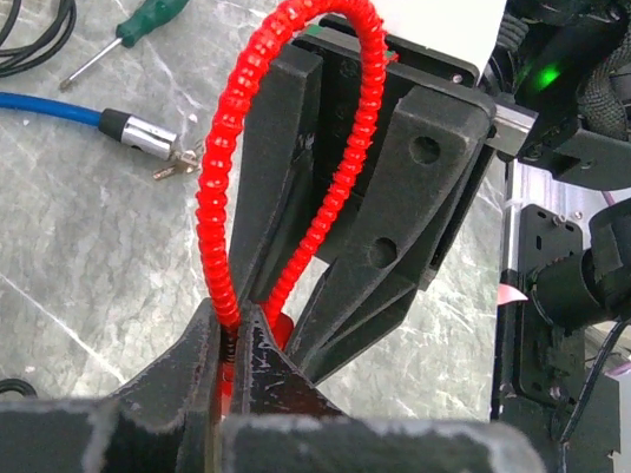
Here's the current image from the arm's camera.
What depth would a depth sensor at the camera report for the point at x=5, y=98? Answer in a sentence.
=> The distance between the camera and the point at x=5, y=98 comes out to 36.8 cm.
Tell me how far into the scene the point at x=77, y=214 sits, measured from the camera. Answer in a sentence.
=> In camera coordinates, the point at x=77, y=214 has a depth of 36.3 cm.
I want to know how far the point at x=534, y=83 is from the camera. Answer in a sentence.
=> The point at x=534, y=83 appears at a camera distance of 23.7 cm.
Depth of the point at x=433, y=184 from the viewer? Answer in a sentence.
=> The distance between the lens and the point at x=433, y=184 is 13.8 cm.
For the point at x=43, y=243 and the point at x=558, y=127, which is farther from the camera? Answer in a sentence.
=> Between the point at x=43, y=243 and the point at x=558, y=127, the one lying at greater depth is the point at x=43, y=243.
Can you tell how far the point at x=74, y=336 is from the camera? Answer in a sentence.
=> The point at x=74, y=336 lies at roughly 32.8 cm from the camera.
